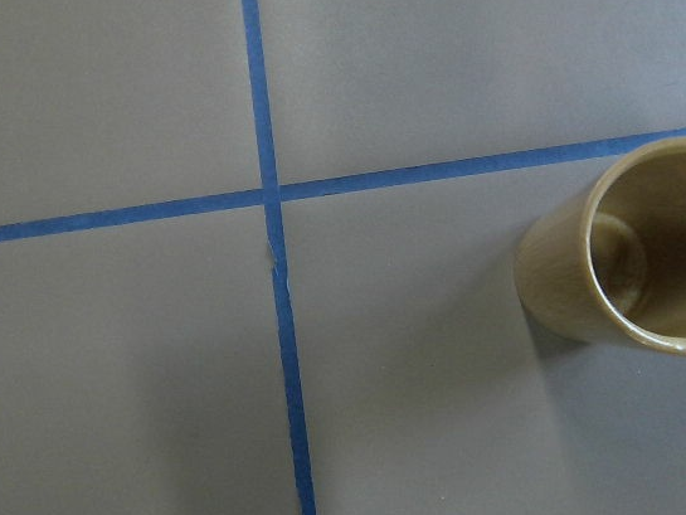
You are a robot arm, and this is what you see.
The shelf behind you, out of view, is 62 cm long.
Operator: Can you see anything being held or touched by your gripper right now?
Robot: No, nothing visible
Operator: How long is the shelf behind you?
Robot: 62 cm
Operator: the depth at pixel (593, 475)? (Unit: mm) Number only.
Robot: 330
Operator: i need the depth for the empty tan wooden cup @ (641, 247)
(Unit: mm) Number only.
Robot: 328
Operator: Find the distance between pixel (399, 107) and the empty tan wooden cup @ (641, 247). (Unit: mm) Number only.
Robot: 165
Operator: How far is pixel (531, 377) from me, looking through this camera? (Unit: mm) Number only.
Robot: 338
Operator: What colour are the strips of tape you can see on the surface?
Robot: Blue
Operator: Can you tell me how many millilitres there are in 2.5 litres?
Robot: There are 2,500 millilitres in 2.5 litres.
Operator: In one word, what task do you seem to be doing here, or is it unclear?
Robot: Unclear
